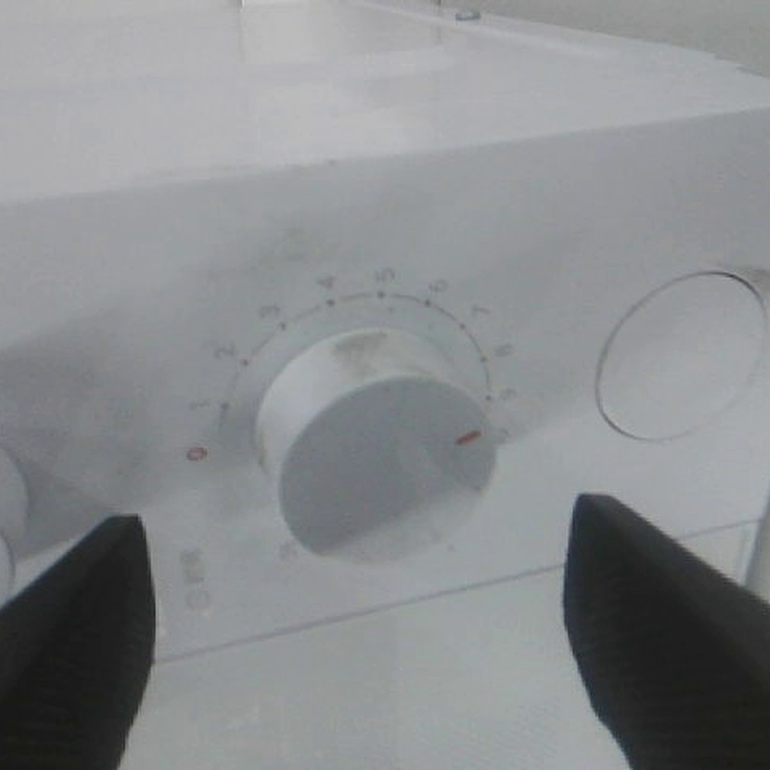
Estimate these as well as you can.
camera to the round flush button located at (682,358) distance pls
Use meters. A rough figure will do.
0.15 meters, roughly.
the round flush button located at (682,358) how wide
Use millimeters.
About 34 millimeters.
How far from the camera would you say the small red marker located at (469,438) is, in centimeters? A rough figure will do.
Looks like 13 centimeters.
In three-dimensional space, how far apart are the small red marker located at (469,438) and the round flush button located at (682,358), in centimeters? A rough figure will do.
Somewhere around 5 centimeters.
